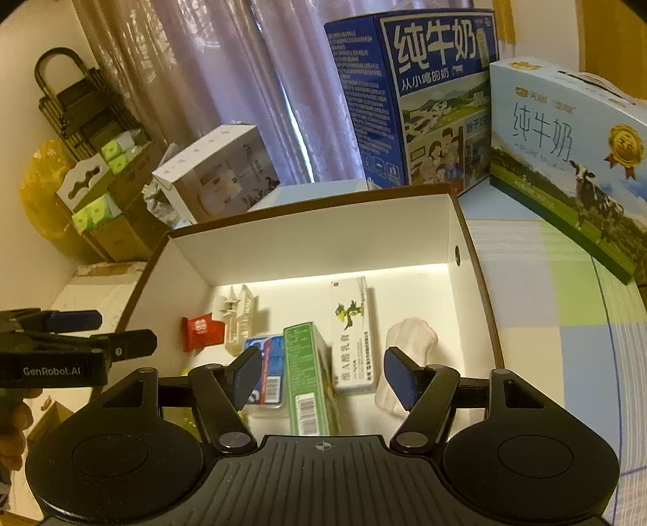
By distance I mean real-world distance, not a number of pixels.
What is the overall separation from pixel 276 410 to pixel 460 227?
0.239 metres

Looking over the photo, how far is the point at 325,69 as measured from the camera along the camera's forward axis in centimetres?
106.9

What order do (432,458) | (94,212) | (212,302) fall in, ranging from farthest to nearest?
(94,212) → (212,302) → (432,458)

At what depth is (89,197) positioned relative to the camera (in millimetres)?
960

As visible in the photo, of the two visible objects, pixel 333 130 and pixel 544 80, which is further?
pixel 333 130

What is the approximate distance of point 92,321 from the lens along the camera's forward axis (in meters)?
0.219

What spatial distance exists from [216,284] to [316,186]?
9.96 inches

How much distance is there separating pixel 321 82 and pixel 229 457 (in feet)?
4.624

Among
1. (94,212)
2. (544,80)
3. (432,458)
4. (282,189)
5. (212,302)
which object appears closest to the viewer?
(432,458)

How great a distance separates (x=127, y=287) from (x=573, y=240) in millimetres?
1305

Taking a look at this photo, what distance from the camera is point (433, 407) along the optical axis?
0.233 ft

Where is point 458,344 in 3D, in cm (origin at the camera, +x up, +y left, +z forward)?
(-6.5, -14.0, 28.5)

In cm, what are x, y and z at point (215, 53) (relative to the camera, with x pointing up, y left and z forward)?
(105.3, 49.5, 104.7)

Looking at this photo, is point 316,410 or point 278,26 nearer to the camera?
point 316,410

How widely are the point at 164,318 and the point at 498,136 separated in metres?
0.512

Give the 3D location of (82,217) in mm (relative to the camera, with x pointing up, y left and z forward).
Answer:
(246, 935, 886)

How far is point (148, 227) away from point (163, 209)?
4.80 inches

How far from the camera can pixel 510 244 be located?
34.0cm

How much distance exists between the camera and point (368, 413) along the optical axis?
26.5 centimetres

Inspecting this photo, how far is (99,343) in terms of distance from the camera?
14.0cm

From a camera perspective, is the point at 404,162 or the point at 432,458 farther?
the point at 404,162

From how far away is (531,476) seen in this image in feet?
0.129

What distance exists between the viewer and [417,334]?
0.232 meters
